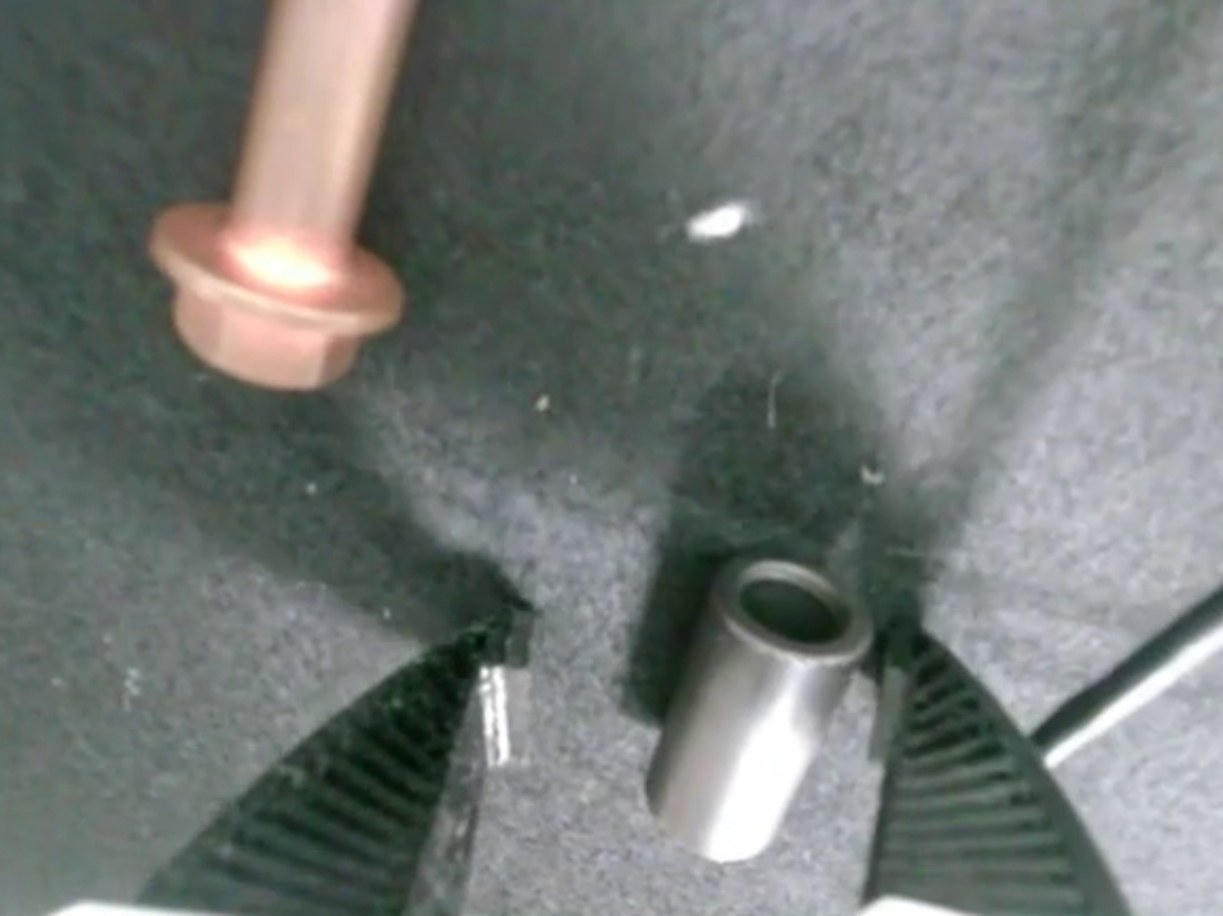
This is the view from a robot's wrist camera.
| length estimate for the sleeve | 44 millimetres. |
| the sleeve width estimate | 20 millimetres. |
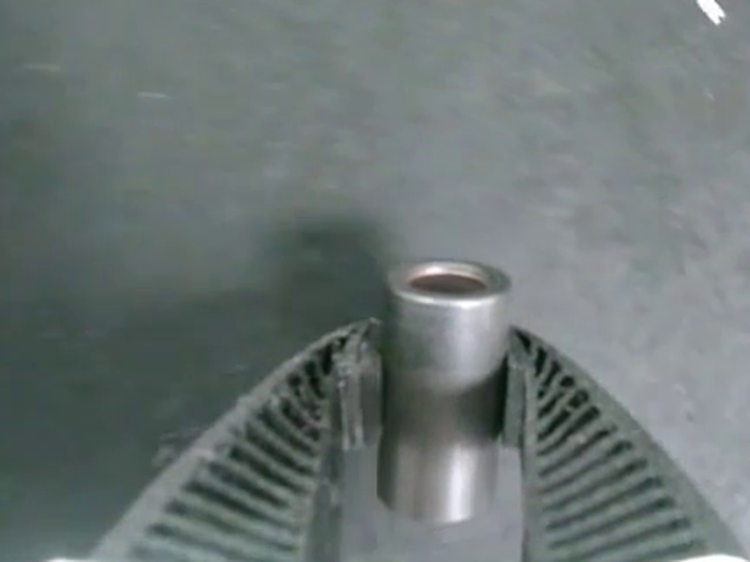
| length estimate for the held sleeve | 40 millimetres. |
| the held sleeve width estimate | 18 millimetres. |
